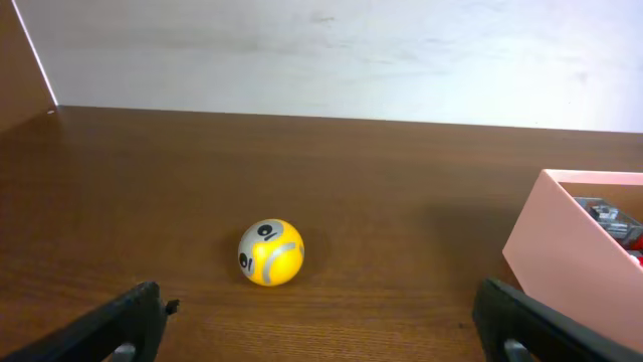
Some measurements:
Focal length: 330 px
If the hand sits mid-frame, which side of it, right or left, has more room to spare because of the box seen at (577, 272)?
left
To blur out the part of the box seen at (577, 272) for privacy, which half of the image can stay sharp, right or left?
left
